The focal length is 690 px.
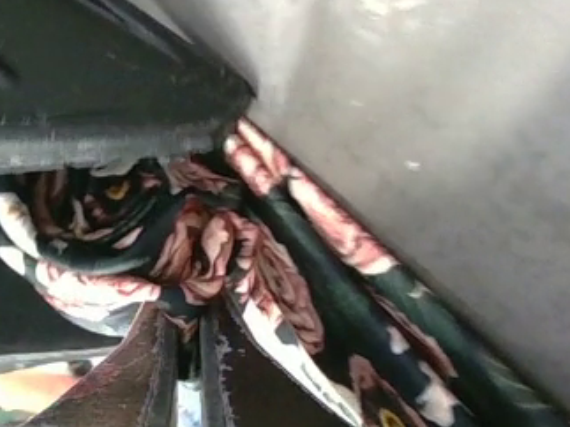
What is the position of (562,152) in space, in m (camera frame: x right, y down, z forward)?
(0.025, -0.006, 0.067)

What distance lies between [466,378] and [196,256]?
51mm

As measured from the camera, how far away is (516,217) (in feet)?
0.253

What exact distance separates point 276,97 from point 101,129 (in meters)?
0.027

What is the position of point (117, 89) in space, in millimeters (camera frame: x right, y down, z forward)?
(-25, -19, 101)

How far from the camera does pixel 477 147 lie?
76 mm

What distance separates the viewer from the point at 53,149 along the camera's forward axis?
96 mm

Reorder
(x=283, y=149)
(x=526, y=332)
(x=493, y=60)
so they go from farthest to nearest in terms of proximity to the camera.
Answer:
(x=283, y=149) > (x=526, y=332) > (x=493, y=60)

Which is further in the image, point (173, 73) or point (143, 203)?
point (143, 203)

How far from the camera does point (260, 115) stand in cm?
11.2

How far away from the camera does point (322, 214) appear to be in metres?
0.106

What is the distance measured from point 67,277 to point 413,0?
0.081 meters

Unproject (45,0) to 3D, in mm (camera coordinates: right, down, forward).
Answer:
(-38, -34, 107)

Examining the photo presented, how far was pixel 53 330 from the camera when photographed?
149mm

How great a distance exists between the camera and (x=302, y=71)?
0.095 m

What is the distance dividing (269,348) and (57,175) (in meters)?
0.052

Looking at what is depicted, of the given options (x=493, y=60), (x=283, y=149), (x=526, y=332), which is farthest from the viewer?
(x=283, y=149)

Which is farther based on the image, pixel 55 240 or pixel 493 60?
pixel 55 240

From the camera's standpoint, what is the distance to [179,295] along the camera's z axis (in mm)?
121

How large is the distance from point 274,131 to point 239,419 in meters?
0.049

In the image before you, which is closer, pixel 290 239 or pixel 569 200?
pixel 569 200

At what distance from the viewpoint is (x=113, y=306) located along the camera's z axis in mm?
123
